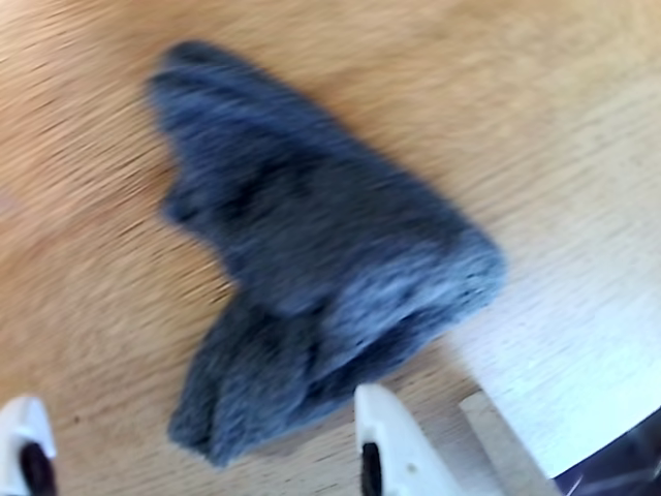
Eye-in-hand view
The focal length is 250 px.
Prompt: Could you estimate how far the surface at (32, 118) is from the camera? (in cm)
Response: 9 centimetres.

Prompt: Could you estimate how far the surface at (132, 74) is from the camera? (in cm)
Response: 9 centimetres.

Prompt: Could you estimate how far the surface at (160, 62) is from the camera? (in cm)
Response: 9 centimetres.

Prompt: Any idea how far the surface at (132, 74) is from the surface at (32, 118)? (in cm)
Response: 4 centimetres.

